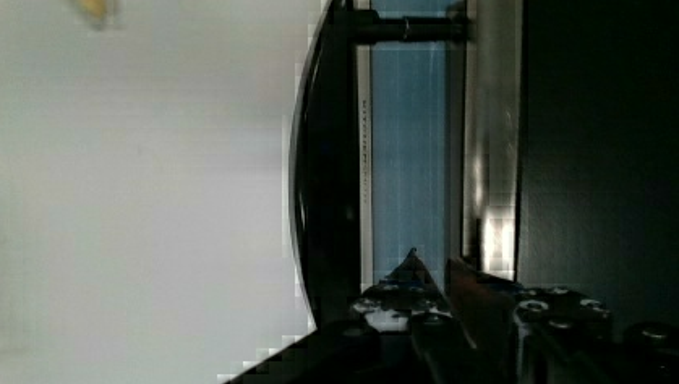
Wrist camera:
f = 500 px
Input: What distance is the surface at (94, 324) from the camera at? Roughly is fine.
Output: 39 centimetres
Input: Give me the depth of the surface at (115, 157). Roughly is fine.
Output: 39 centimetres
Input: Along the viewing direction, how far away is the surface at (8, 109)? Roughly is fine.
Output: 40 centimetres
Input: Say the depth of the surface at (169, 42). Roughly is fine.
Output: 40 centimetres
